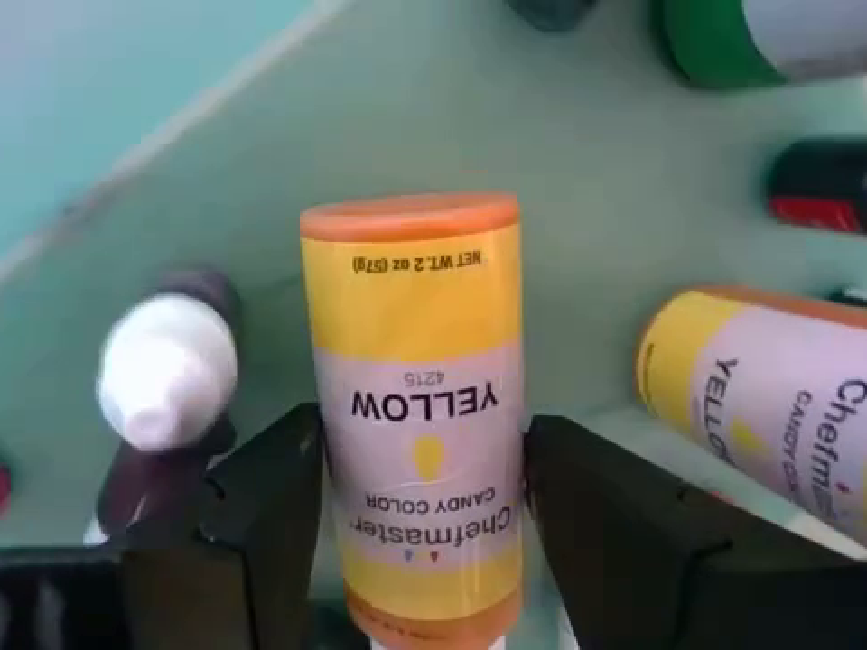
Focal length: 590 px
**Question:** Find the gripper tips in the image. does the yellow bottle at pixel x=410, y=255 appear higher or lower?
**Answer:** higher

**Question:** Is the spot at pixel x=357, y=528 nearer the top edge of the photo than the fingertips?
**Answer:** no

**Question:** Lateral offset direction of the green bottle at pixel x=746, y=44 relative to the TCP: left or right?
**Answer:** right

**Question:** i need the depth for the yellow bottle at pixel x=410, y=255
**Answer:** 3 in

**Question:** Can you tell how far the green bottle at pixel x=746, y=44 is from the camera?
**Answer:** 4 in

